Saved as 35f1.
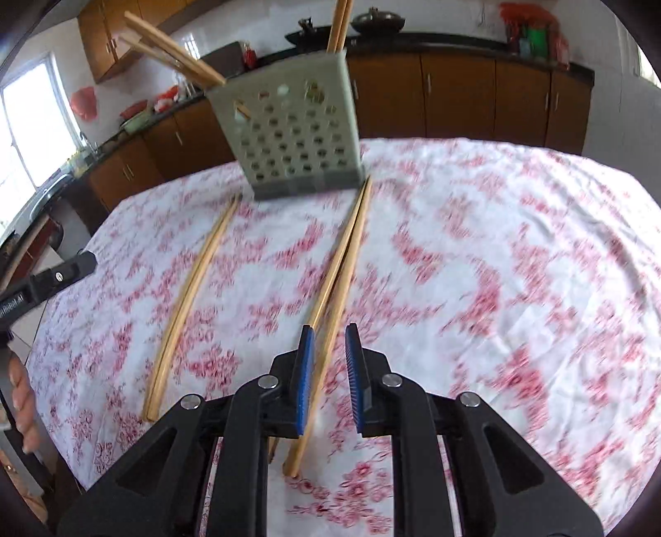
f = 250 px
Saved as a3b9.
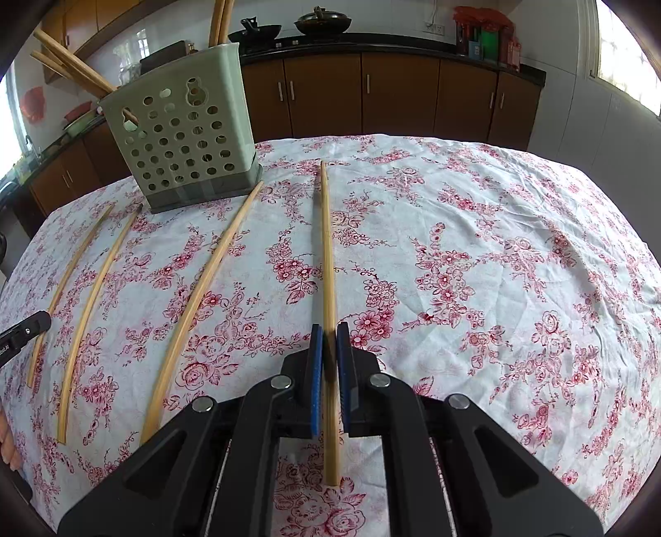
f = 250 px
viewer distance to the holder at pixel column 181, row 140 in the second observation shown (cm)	17.3
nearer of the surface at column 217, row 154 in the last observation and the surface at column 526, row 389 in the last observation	surface at column 526, row 389 in the last observation
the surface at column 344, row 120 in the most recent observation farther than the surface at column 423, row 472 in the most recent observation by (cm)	114.1
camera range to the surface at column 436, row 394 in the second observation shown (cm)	10.5
